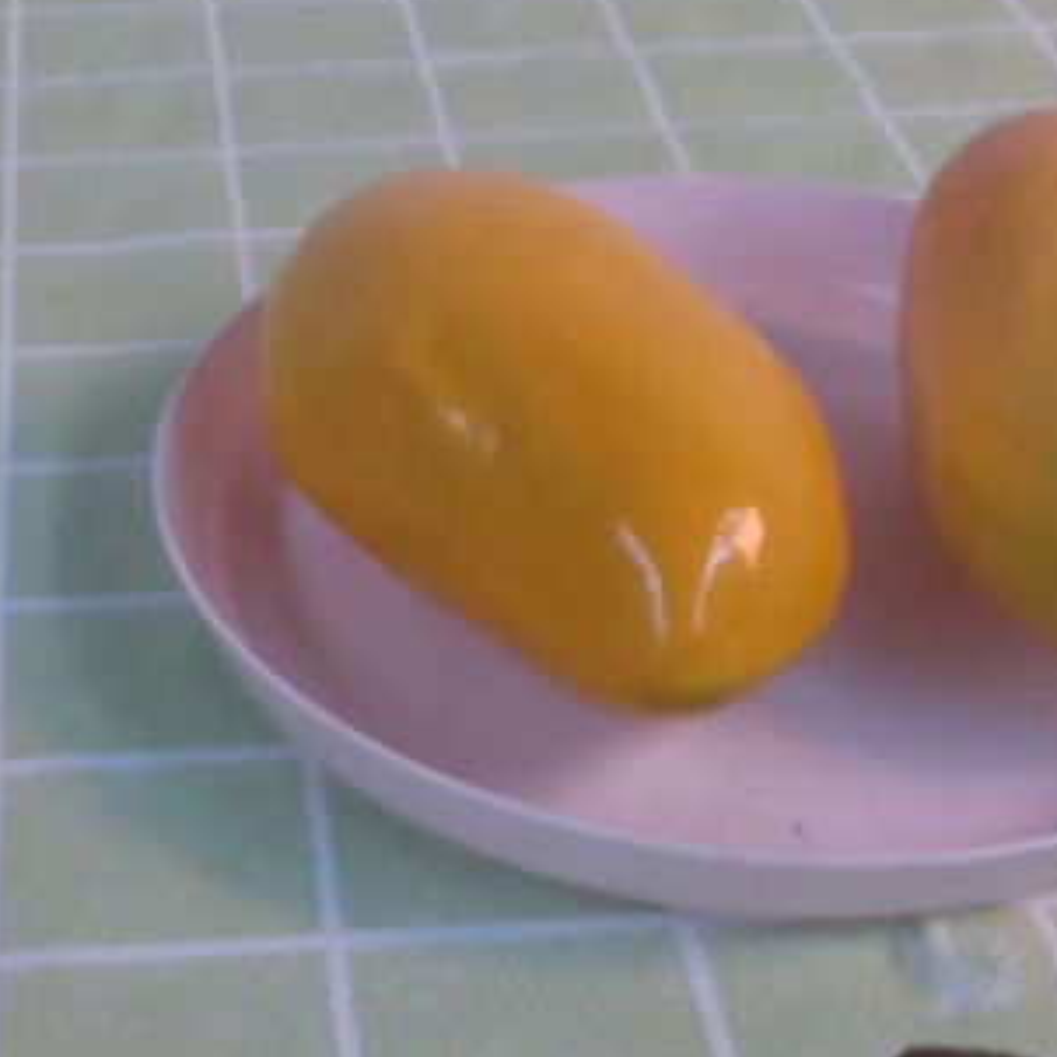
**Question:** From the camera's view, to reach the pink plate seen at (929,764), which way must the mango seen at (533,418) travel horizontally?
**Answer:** right

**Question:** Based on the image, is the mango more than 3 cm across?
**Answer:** Yep

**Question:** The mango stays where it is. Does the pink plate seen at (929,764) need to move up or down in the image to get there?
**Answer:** up

